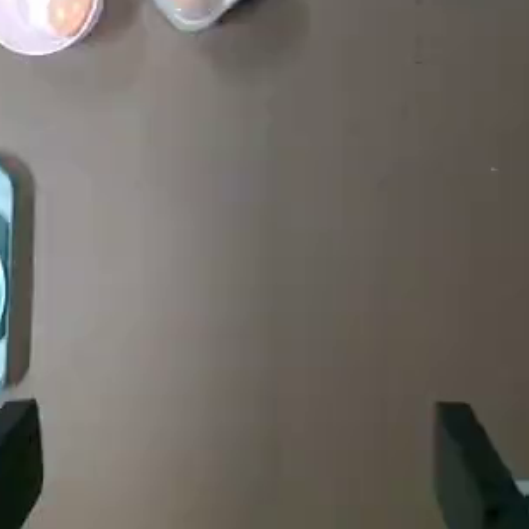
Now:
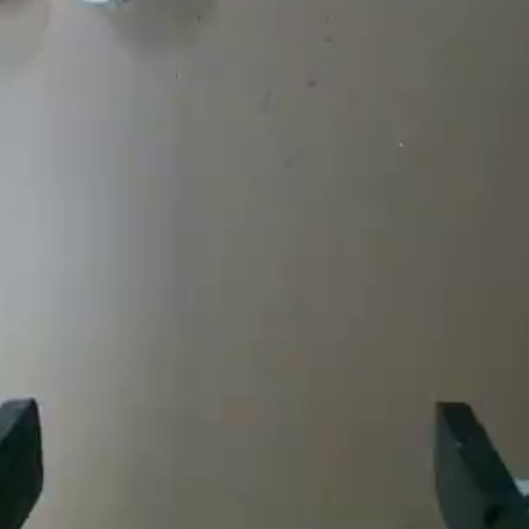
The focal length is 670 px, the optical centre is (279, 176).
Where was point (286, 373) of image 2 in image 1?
[372, 398]
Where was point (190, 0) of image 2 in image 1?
[281, 27]
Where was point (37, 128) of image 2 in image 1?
[132, 151]
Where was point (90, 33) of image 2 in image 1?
[184, 60]
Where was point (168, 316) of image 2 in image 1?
[255, 337]
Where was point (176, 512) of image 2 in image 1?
out of view
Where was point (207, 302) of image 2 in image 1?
[294, 324]
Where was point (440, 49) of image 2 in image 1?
out of view
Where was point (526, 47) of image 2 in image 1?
out of view
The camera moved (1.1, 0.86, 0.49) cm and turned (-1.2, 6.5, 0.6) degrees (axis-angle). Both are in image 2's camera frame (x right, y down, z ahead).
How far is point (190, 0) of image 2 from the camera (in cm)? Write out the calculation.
Same point in image 1: (281, 27)
Lens distortion: small
Corrected for the turn = (281, 27) rotated by (1.2, -6.5, -0.6) degrees = (203, 12)
Disparity in x = 203 - 190 = 13 px
Pixels from centre = 203 - 279 = -76 px
Depth = (focal length * move right - pixels from centre * move ahead) / disparity = (670 * 1.1 - (-76) * 0.49) / 13 = (737 - (-37.24)) / 13 = 774.24 / 13 = 59.6 cm
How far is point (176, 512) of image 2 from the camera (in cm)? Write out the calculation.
Same point in image 1: out of view, so can't triangulate
Depth ~ 66.4 cm
